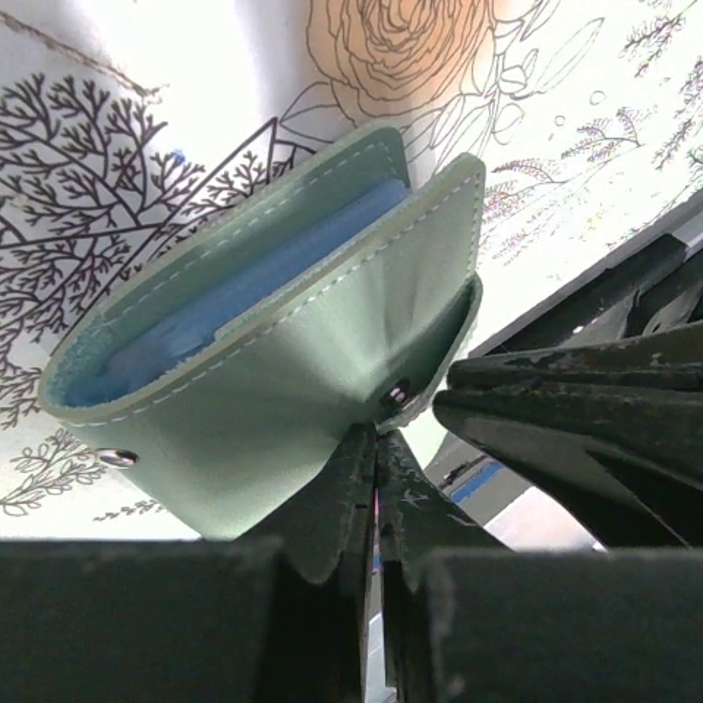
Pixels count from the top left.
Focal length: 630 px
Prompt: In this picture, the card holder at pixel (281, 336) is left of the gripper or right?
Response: left

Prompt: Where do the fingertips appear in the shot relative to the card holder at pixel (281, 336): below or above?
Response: below

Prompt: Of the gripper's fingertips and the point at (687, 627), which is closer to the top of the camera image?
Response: the gripper's fingertips

